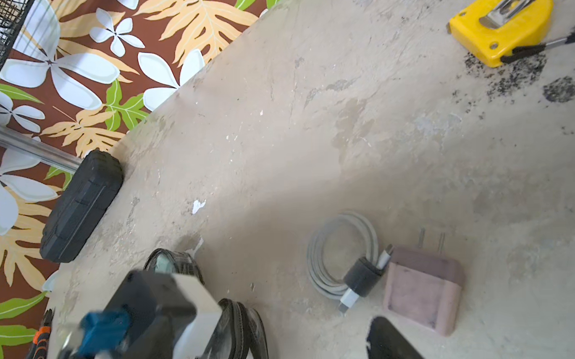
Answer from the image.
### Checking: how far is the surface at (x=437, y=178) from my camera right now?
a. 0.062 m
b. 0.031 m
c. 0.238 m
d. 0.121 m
c

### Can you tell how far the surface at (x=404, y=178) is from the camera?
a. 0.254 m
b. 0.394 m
a

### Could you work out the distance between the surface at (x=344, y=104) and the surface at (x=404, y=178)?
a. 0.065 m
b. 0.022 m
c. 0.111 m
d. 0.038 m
c

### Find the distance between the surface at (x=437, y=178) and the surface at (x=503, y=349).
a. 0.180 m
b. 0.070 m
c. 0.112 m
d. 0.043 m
c

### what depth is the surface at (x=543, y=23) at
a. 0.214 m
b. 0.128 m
a

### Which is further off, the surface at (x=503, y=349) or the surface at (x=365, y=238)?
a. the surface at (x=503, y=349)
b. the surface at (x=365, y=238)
b

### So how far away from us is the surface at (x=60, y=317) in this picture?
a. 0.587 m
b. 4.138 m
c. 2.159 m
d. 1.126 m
a

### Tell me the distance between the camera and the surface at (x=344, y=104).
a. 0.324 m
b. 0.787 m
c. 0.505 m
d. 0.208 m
a

